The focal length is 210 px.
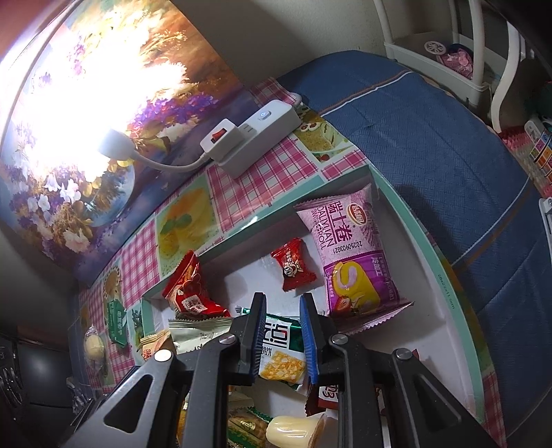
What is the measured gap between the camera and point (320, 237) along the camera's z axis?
0.473 feet

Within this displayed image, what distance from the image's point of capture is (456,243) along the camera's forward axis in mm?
130

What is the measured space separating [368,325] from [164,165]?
0.257 meters

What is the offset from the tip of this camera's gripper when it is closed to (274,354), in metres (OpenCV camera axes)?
(-0.005, 0.043, 0.008)

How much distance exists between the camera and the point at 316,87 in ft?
0.838

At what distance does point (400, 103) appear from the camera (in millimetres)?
188

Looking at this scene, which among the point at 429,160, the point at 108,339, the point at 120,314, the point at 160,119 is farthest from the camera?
the point at 108,339

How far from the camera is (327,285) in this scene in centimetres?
13.5

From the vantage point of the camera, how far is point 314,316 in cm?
9.1

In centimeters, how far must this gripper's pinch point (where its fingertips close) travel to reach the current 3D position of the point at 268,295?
5.7

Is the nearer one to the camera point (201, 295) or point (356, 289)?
point (356, 289)

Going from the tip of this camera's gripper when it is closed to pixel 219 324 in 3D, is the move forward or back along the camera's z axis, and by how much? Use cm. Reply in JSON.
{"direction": "forward", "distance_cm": 3.2}

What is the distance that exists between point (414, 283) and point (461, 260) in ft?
0.160

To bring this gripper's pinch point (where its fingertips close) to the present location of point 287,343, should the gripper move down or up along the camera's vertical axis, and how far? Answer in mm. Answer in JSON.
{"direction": "down", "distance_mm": 33}

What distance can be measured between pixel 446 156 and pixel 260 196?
204mm

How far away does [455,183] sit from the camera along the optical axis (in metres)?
0.140

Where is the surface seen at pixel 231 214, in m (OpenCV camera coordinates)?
(-0.054, -0.032, 0.235)

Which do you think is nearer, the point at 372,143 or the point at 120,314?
the point at 372,143

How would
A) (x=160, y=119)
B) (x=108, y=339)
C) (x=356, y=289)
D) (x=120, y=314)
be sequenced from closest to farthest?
(x=356, y=289)
(x=160, y=119)
(x=120, y=314)
(x=108, y=339)

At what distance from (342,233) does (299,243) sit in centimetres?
5.4

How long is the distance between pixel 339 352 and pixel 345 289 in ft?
0.195

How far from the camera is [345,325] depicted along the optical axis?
12.9 cm

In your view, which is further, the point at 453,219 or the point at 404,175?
the point at 404,175

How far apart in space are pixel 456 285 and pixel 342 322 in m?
0.099

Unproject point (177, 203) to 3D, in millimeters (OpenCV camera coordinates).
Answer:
(-156, -60, 293)

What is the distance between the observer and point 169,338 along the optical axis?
0.552ft

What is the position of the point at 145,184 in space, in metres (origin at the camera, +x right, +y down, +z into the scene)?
(-0.213, -0.093, 0.281)
